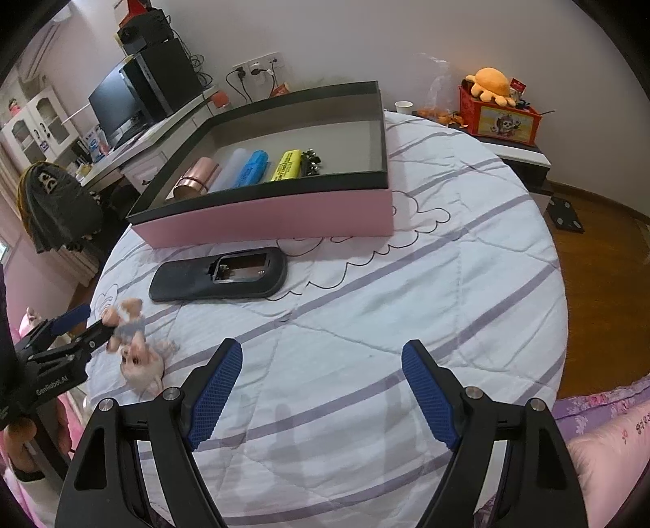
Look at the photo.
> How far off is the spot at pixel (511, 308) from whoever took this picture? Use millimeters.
131 mm
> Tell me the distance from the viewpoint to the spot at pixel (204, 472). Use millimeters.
119 mm
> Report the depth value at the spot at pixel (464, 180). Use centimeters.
20.0 cm
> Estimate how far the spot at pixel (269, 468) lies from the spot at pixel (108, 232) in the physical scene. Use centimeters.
152.4 cm
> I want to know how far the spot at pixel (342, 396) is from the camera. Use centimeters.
13.3 cm
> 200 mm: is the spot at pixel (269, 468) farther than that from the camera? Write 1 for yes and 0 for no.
0
